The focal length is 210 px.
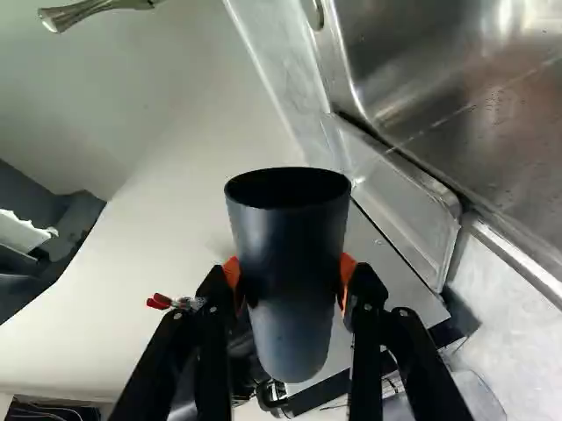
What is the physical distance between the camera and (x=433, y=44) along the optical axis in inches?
10.77

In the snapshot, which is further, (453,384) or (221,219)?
(221,219)

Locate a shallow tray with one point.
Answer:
[399,211]

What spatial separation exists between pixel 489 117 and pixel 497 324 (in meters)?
0.26

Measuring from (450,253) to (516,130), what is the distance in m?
0.14

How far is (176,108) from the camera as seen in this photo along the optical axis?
39.0cm

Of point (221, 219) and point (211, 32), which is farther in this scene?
point (221, 219)

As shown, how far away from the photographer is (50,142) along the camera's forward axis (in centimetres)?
36.5

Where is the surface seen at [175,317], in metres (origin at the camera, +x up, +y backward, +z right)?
(-0.057, -0.119, -0.065)

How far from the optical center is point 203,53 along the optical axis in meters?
0.35

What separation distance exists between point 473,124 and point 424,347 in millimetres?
269

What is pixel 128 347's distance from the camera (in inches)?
35.13

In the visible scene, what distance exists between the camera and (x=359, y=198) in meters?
0.54

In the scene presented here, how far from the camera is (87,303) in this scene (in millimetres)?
653

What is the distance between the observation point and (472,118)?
0.807ft

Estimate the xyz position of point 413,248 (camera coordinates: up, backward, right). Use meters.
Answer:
(-0.058, -0.403, 0.239)

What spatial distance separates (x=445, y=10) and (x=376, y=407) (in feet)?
1.34

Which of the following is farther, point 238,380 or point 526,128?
point 238,380
